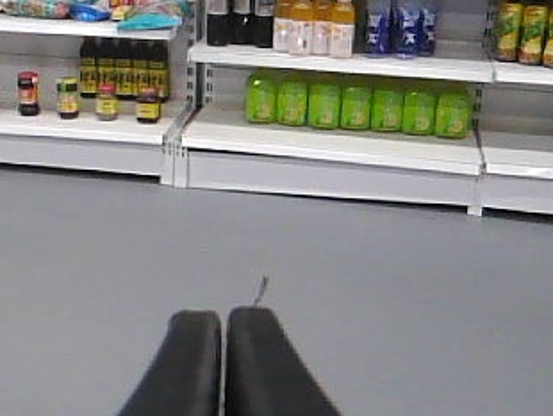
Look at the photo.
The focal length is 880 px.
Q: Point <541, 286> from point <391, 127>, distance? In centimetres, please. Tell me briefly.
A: Looks like 73 centimeters.
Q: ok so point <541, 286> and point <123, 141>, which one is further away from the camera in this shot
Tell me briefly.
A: I'd go with point <123, 141>.
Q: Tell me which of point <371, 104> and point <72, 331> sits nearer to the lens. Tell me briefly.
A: The closer one is point <72, 331>.
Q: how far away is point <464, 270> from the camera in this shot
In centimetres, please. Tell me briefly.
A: The depth is 225 centimeters.
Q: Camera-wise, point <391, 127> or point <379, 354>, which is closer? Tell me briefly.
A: Point <379, 354> is closest.
